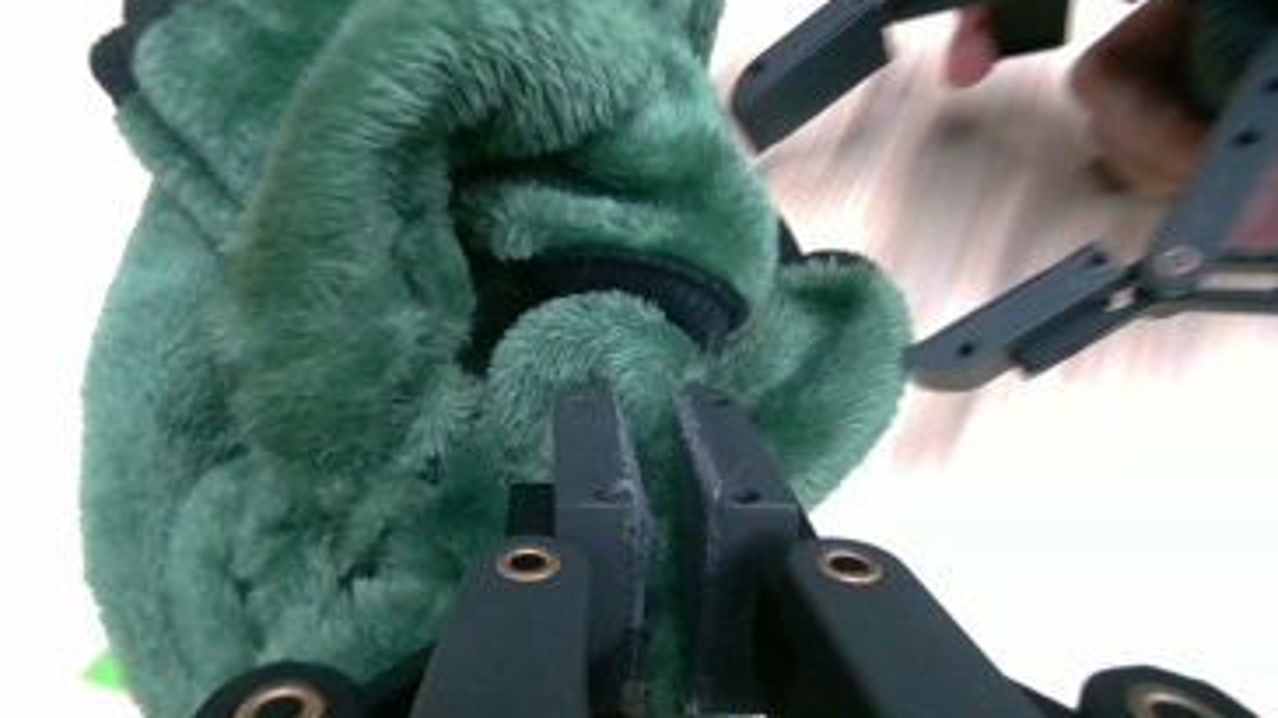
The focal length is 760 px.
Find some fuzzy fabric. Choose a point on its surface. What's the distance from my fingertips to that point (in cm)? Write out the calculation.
Where the fingertips would meet: pixel (639, 446), depth ≈ 11.4 cm
Fuzzy fabric: pixel (348, 106), depth ≈ 9.1 cm
Forward = object depth - fingertip depth = 9.1 - 11.4 = -2.3 cm
Right of the fingertips ≈ -3.7 cm
Down from the fingertips ≈ -4.2 cm
Straight-line distance = sqrt(forward^2 + right^2 + down^2) = sqrt((-2.3)^2 + (-3.7)^2 + (-4.2)^2) = 6.1 cm
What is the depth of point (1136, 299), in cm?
14.3
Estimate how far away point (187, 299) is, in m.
0.127
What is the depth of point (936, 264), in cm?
20.5
